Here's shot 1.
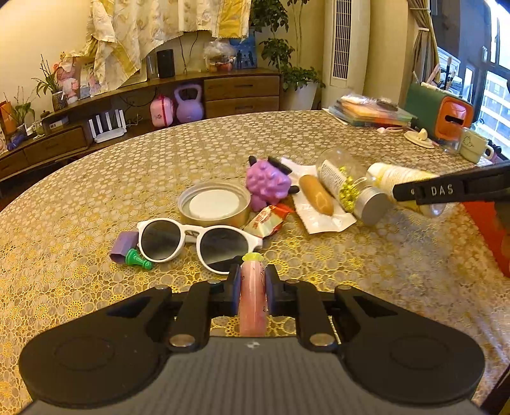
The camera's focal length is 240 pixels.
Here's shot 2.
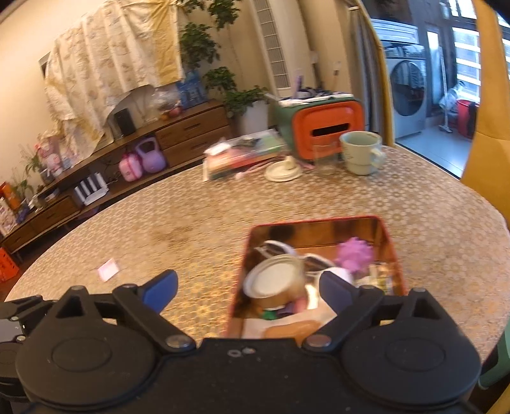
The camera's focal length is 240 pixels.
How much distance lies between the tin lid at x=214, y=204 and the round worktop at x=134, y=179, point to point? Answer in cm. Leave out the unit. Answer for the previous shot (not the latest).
17.3

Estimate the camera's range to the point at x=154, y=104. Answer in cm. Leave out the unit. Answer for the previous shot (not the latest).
132.2

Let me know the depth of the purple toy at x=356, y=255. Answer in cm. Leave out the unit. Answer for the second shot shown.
25.7

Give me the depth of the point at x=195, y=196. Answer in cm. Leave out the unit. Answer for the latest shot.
56.8

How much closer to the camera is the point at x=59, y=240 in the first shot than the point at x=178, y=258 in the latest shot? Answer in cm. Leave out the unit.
18.0

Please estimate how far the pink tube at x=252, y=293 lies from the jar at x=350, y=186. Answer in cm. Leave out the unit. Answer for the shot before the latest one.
17.9

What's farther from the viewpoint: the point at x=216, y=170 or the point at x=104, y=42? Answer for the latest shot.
point at x=104, y=42

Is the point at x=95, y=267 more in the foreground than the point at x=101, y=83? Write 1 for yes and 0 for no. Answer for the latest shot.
1

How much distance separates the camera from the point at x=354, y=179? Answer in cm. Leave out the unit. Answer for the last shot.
46.2

